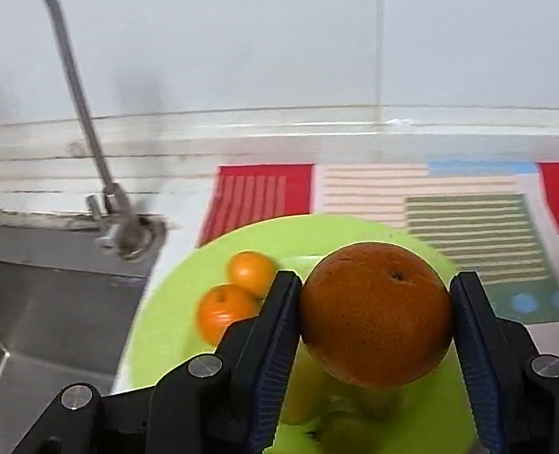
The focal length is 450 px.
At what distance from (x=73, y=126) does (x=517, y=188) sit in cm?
43.6

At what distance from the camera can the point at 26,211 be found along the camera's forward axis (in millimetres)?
428

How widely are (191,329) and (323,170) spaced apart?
0.184 meters

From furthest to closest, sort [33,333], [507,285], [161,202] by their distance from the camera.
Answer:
[161,202] > [33,333] > [507,285]

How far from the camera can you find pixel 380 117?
1.232ft

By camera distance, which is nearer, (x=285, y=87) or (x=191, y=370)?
(x=191, y=370)

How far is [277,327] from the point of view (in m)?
0.100

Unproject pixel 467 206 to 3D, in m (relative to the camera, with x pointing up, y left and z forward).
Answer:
(0.015, -0.155, 0.346)

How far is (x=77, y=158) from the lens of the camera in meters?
0.433

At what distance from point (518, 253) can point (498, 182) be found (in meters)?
0.079

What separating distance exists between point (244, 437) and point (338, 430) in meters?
0.154

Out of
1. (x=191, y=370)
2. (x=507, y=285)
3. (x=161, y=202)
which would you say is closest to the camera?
(x=191, y=370)

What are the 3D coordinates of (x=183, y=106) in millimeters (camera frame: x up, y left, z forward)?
(108, 92, 396)

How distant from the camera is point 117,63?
1.223 feet

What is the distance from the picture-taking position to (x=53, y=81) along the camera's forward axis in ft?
1.289

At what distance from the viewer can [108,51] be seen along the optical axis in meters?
0.365

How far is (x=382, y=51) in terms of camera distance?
33.4 centimetres

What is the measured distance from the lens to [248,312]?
26.3 centimetres

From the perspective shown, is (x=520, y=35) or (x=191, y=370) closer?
(x=191, y=370)

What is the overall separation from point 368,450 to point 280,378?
0.146 m

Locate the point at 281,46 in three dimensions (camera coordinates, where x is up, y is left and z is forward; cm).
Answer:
(14.6, 0.2, 34.4)

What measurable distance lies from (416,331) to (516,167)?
0.324 m

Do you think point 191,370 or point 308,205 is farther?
point 308,205
